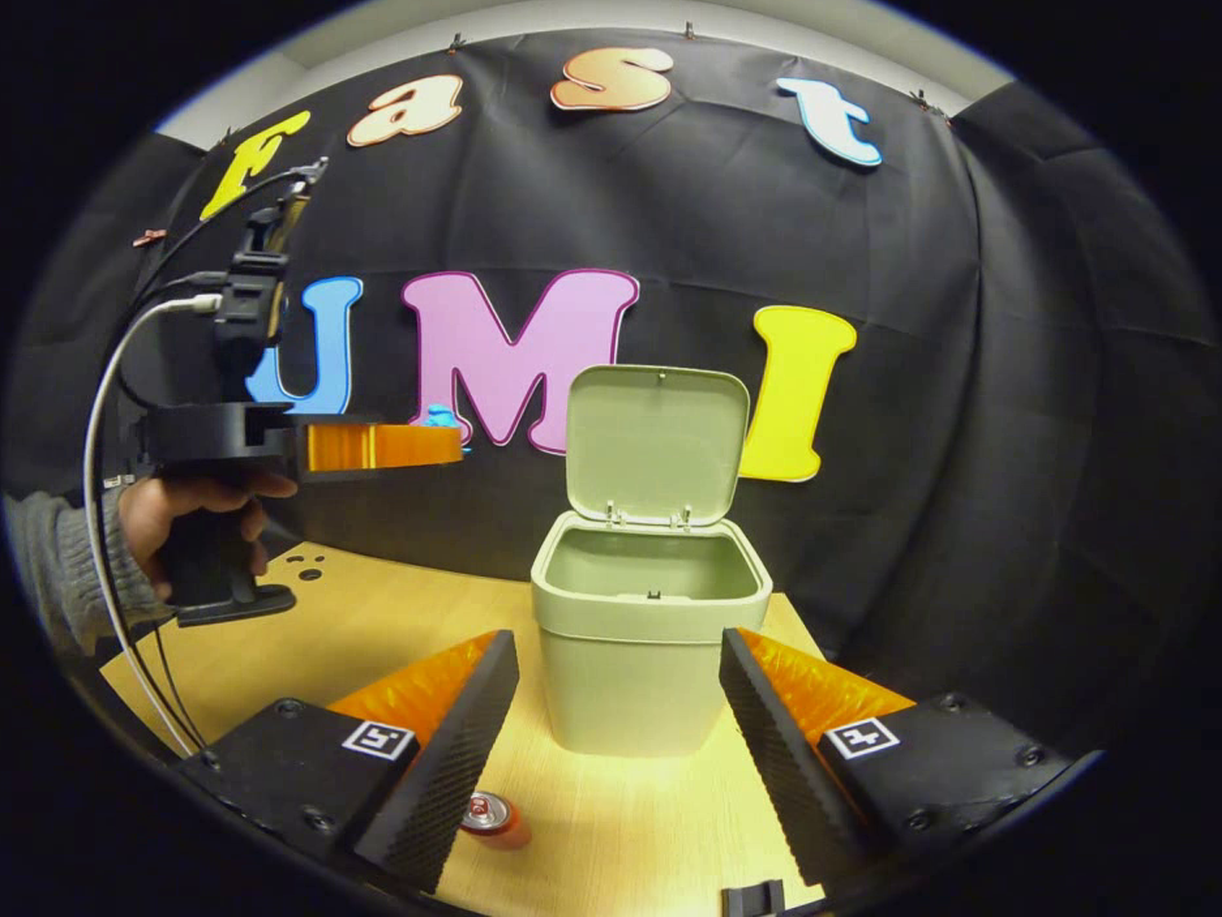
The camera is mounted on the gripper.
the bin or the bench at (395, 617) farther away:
bench
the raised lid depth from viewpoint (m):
0.446
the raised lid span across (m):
0.191
